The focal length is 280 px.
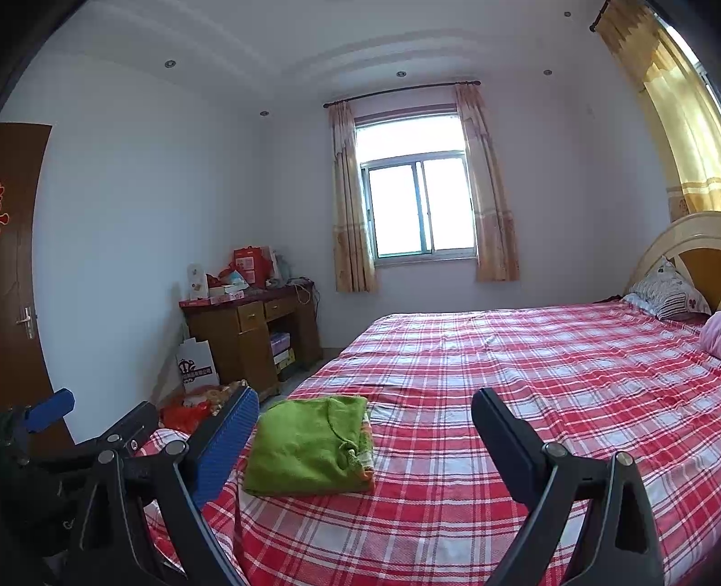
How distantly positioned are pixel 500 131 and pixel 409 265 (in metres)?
1.49

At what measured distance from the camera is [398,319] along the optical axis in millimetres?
1484

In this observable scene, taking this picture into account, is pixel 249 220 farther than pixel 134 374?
Yes

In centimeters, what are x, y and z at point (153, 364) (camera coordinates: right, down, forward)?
(-136.5, 44.0, 142.3)

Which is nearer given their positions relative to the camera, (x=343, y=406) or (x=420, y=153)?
(x=343, y=406)

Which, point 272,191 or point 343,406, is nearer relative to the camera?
point 343,406

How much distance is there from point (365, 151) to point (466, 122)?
0.97 metres

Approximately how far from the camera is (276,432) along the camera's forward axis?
1.388 ft

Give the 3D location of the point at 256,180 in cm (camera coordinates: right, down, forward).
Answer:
(-106.4, -117.4, 258.3)

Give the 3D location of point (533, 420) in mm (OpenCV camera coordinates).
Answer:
(338, 243, 428)

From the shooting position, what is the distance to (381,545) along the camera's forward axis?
0.758ft

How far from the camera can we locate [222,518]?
25.1cm

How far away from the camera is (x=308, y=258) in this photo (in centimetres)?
260.6

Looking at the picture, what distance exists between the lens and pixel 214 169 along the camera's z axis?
2035 millimetres

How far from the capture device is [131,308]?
1.32 metres

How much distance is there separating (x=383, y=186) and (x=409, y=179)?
24.5cm

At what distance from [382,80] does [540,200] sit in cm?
181.1

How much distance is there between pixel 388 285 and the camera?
2416mm

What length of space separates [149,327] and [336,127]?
2.28 metres

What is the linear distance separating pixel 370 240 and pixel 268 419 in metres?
2.08

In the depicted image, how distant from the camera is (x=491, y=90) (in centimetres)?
187.8

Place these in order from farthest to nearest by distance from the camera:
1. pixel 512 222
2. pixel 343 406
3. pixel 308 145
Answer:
pixel 308 145 > pixel 512 222 > pixel 343 406

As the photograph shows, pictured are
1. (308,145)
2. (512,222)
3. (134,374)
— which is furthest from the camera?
(308,145)
